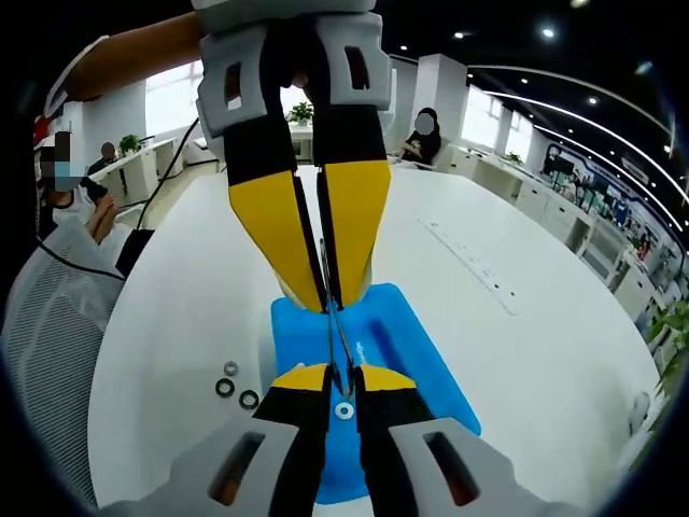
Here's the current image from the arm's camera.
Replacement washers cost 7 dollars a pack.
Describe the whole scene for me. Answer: Two grippers with yellow and black fingers meet over a blue tray on a white table, with thin metal tweezers between them. A few small rings lie on the table to the left of the tray. Behind is an office or lab with seated people, white counters, plants and a dark ceiling with lights.
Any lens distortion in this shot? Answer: Yes, strong fisheye distortion
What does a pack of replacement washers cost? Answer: A pack of replacement washers costs 7 dollars.
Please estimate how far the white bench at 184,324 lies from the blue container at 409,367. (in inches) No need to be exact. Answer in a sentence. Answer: The segment joining the white bench at 184,324 and the blue container at 409,367 has a length of 10 inches.
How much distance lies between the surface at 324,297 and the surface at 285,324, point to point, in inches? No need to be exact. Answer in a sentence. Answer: The distance of the surface at 324,297 from the surface at 285,324 is about 5 inches.
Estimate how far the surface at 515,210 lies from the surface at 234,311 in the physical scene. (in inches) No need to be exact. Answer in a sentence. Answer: The estimated distance from the surface at 515,210 to the surface at 234,311 is 37 inches.
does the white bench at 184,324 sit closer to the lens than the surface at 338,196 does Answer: Nope
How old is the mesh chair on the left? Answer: I can't tell the chair's age from a photo.
